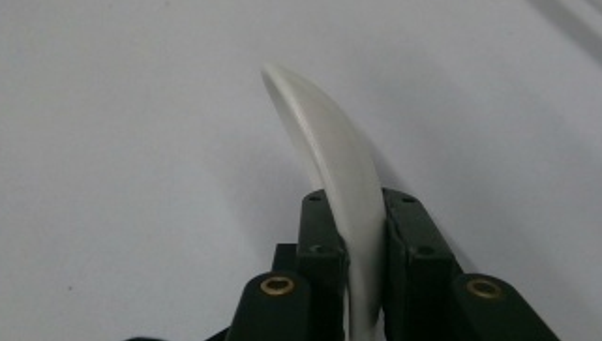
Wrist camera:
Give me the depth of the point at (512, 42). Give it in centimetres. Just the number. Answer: 13.9
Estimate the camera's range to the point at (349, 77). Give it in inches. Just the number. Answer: 5.5
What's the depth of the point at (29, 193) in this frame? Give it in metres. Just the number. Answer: 0.132
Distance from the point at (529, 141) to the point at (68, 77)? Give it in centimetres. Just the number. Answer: 15.7
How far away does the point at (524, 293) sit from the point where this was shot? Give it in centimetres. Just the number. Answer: 10.8
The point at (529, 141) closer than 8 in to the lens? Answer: yes
